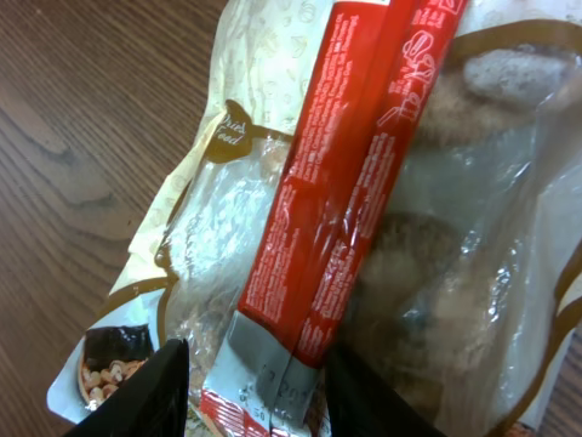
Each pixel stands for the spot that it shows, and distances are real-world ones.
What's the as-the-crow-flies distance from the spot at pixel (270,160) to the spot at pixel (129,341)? approximately 8.0 cm
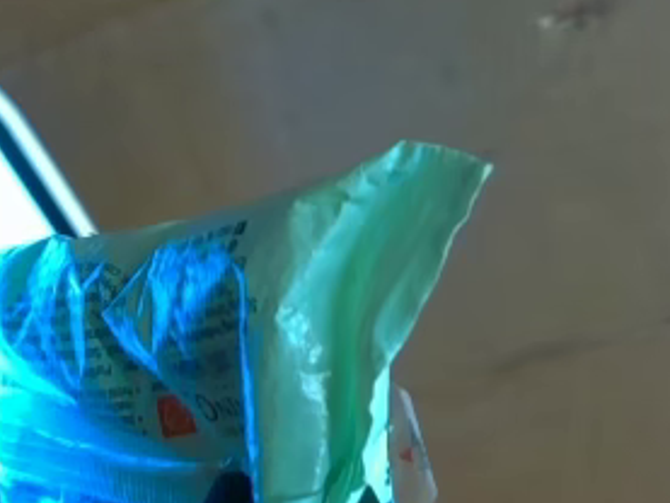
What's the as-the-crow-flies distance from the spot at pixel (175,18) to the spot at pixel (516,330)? approximately 14.6 cm
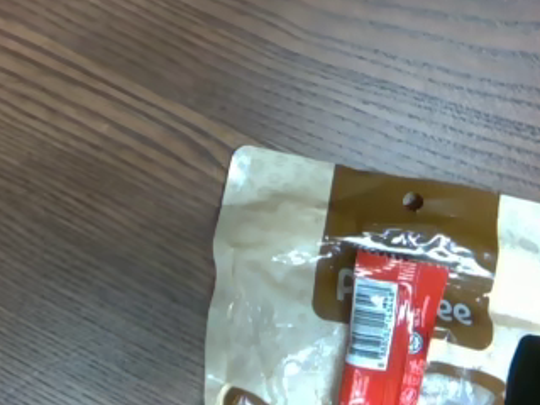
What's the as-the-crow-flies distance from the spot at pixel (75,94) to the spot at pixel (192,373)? approximately 13.5 cm
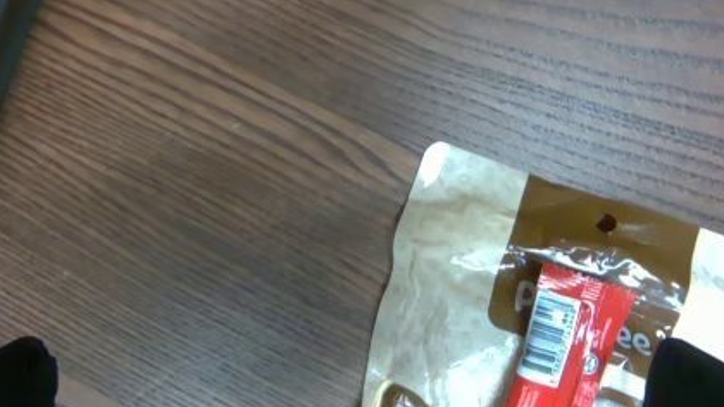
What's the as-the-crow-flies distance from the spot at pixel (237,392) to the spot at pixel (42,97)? approximately 15.7 cm
